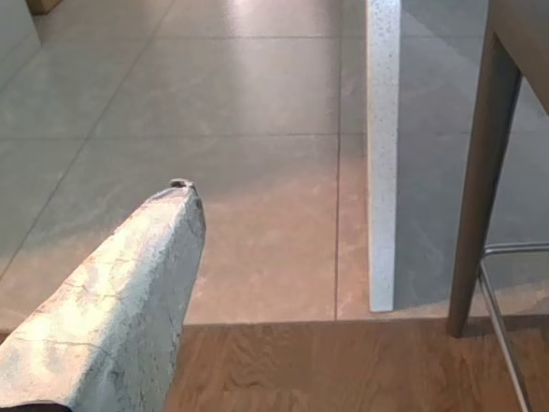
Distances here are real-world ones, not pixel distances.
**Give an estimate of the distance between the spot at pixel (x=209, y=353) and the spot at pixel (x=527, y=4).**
approximately 0.697 m

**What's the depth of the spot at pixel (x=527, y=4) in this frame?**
approximately 0.584 m

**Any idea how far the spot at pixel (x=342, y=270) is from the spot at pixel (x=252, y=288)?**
approximately 0.164 m

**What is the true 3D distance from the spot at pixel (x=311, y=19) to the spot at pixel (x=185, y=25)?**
approximately 0.410 m

